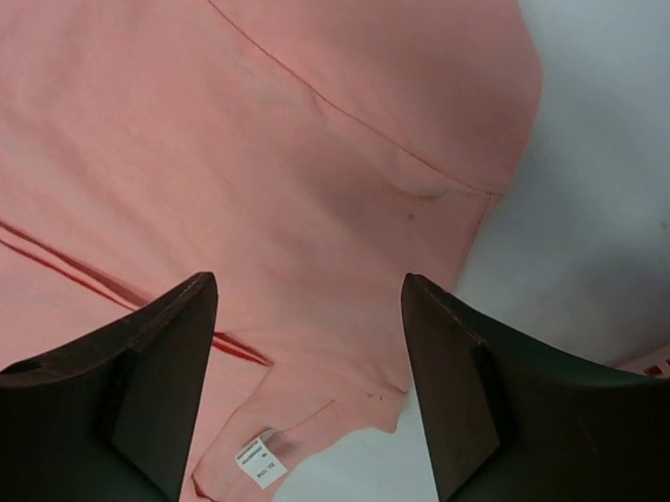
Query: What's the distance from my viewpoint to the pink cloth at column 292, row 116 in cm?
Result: 19.2
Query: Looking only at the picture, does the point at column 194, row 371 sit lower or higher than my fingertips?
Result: lower
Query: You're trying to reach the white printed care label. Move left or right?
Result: left
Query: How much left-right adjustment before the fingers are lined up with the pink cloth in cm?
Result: left 0.7
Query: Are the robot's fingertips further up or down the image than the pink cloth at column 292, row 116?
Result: down
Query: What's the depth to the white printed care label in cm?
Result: 26.7
